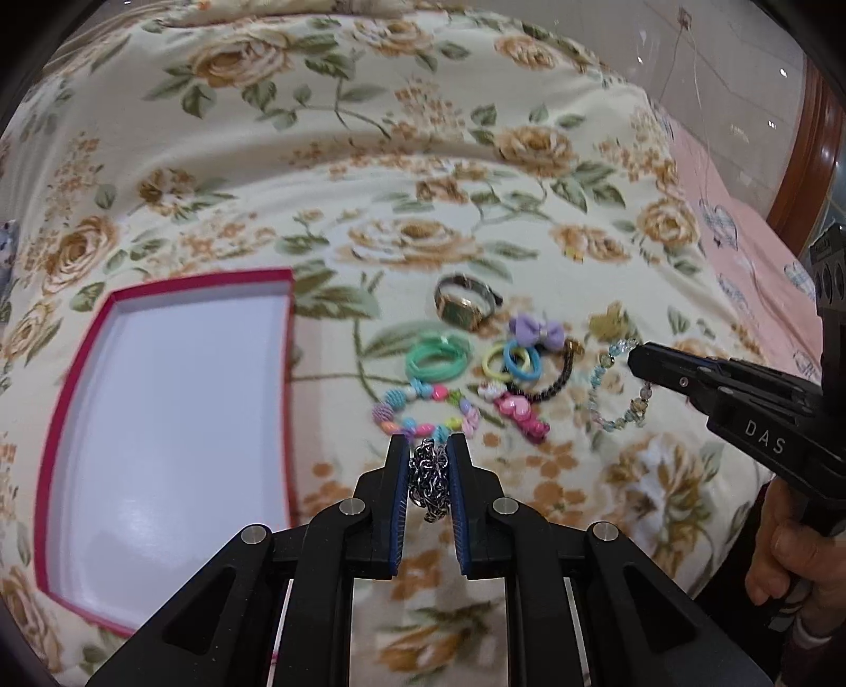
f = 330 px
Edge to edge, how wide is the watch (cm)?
roughly 5.8 cm
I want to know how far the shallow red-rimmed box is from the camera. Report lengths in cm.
roughly 17.1 cm
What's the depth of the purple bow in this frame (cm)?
roughly 25.9 cm
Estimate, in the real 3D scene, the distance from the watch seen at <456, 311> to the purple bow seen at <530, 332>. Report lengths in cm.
roughly 6.5 cm
